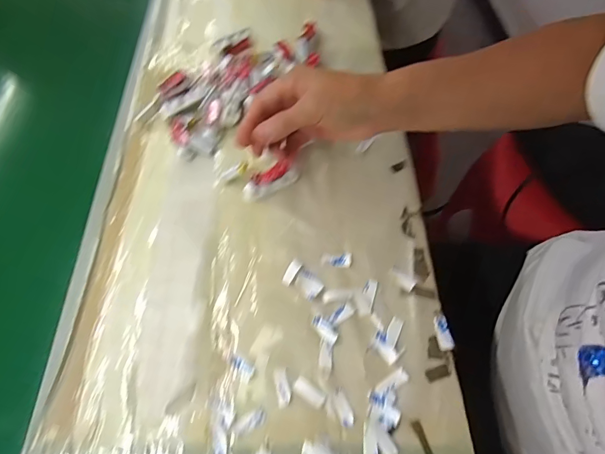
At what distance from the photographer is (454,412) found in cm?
30.3

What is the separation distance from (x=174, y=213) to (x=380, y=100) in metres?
0.23

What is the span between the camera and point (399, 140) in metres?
0.44

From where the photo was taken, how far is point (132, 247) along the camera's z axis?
0.39 metres

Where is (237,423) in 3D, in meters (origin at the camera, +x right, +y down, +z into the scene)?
(-0.051, 0.152, 0.304)

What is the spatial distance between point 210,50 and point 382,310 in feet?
1.35

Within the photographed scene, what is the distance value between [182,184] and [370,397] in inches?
11.15

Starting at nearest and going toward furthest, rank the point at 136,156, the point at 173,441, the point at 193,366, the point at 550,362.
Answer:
the point at 173,441, the point at 193,366, the point at 550,362, the point at 136,156

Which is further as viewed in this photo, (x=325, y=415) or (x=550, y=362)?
(x=550, y=362)

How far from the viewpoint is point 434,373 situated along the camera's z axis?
0.32m

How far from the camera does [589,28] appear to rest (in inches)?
13.11

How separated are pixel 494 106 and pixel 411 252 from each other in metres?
0.15

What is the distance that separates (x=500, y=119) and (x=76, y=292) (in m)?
0.42

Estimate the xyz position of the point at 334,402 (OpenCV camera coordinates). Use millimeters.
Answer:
(24, 136, 308)

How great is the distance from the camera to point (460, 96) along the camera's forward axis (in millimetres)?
351

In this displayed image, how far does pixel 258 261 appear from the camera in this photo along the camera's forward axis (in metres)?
0.37

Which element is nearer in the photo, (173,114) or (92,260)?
(92,260)

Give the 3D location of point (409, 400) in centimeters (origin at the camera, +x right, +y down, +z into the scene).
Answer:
(8.2, 13.3, 30.9)

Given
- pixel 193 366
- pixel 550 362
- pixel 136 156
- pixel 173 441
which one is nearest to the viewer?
pixel 173 441

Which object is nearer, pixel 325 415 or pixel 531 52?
pixel 325 415

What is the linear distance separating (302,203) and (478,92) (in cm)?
18.7

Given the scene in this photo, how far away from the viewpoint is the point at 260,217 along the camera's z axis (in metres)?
0.40

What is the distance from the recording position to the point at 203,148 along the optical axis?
453mm
